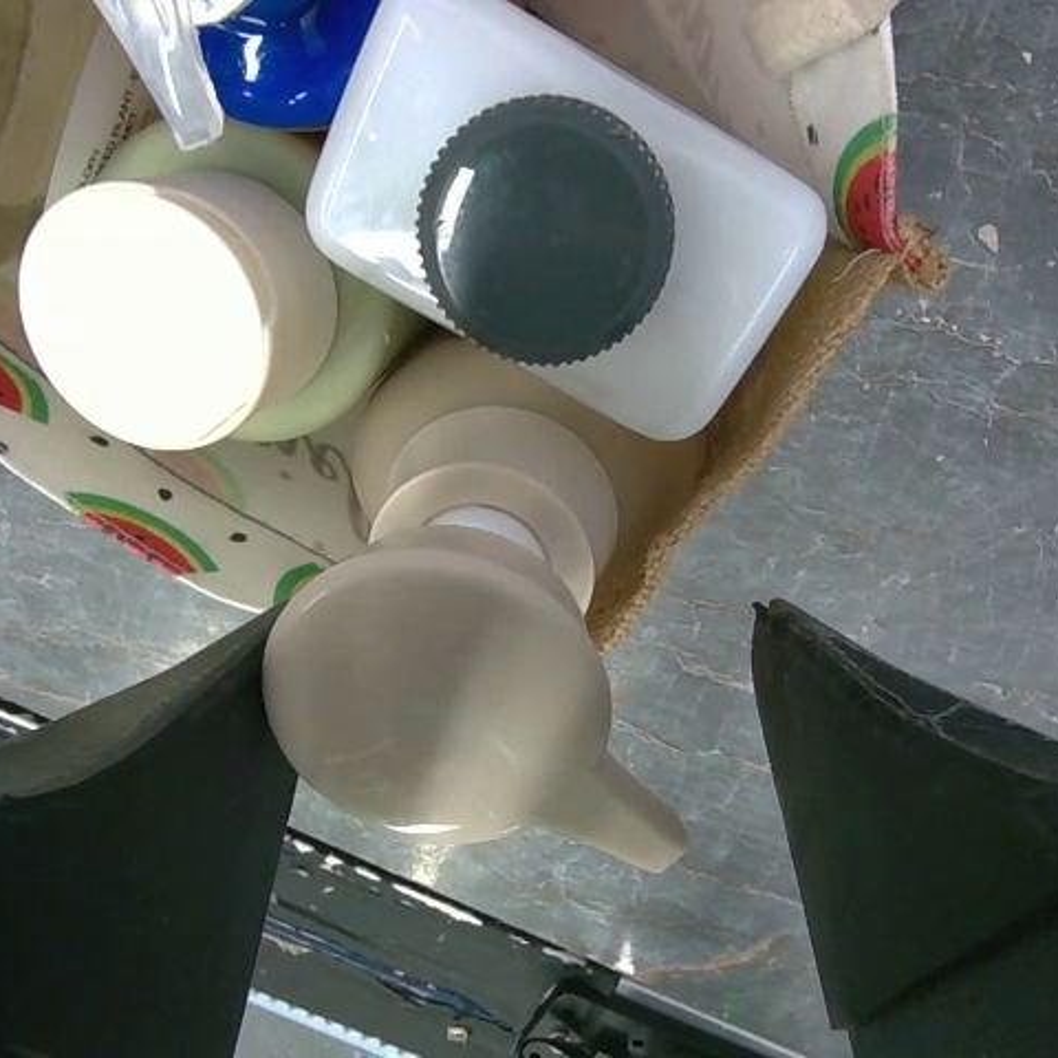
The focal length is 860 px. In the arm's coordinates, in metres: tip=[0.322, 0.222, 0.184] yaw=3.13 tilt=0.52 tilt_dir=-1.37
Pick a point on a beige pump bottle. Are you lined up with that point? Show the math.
Beige pump bottle: pixel (437, 688)
Where the gripper would land: (531, 628)
Gap right in the picture ≈ -0.006 m
Gap up in the picture ≈ 0.013 m, ignoring height (the point only appears below the landing spot because of the viewpoint)
Picture right, in the arm's axes = (cos(yaw), sin(yaw)) = (cos(3.13), sin(3.13)) = (-1.000, 0.012)
Picture up, in the arm's axes = (-sin(yaw), cos(yaw)) = (-0.012, -1.000)
Move = gap right × picture right + gap up × picture up = -0.006 × (-1.000, 0.012) + 0.013 × (-0.012, -1.000) = (0.006, -0.013) m
Goal = tip + move = (0.322, 0.222) + (0.006, -0.013) = (0.328, 0.209) m
Length of the move = √(0.006² + (-0.013)²) = 0.014 m
Lined up (within 0.02 m)? 0.014 < 0.02, so yes
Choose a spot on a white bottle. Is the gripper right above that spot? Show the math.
White bottle: pixel (534, 199)
Where the gripper would land: (531, 628)
Gap right in the picture ≈ 0.002 m
Gap up in the picture ≈ 0.069 m
Picture right, in the arm's axes = (cos(yaw), sin(yaw)) = (cos(3.13), sin(3.13)) = (-1.000, 0.012)
Picture up, in the arm's axes = (-sin(yaw), cos(yaw)) = (-0.012, -1.000)
Move = gap right × picture right + gap up × picture up = 0.002 × (-1.000, 0.012) + 0.069 × (-0.012, -1.000) = (-0.003, -0.069) m
Goal = tip + move = (0.322, 0.222) + (-0.003, -0.069) = (0.319, 0.153) m
Length of the move = √((-0.003)² + (-0.069)²) = 0.069 m
Lined up (within 0.02 m)? 0.069 ≥ 0.02, so no
